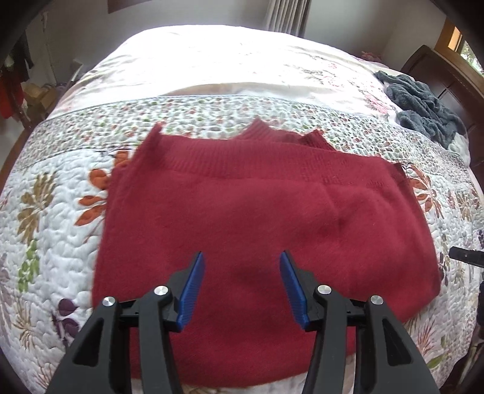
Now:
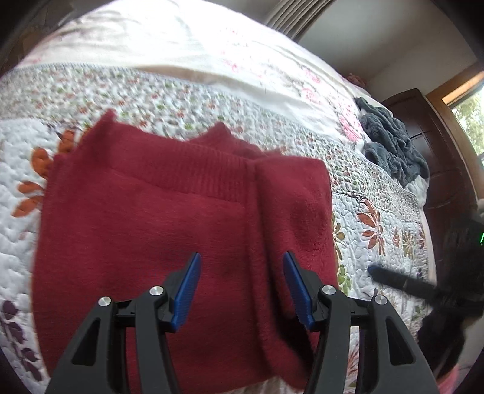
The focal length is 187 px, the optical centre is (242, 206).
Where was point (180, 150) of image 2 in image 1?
[228, 146]
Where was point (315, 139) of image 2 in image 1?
[348, 119]
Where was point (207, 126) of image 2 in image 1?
[247, 125]
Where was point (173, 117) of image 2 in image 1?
[213, 125]
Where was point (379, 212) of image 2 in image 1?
[428, 176]
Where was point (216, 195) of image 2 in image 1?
[268, 177]
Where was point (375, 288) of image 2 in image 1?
[441, 252]
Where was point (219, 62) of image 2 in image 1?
[239, 73]
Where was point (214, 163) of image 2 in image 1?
[260, 152]
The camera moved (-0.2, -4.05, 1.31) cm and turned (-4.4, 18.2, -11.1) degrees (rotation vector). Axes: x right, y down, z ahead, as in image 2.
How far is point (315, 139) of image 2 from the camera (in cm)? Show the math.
Same point in image 1: (348, 119)
Lens distortion: too large to triangulate
Depth by eye ~ 40.6 cm
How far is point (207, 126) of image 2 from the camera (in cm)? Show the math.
Same point in image 1: (247, 125)
Lens distortion: too large to triangulate
Depth by eye ~ 25.8 cm
